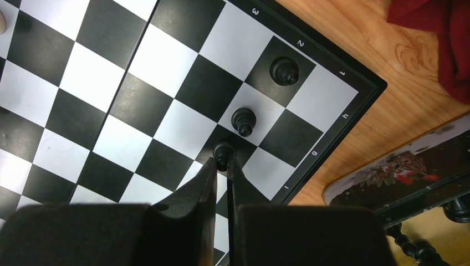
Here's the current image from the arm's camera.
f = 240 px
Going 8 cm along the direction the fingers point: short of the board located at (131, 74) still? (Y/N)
N.
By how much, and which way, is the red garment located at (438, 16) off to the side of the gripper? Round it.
Right 5 in.
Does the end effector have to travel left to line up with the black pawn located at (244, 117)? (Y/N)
N.
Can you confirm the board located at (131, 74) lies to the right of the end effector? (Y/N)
N.
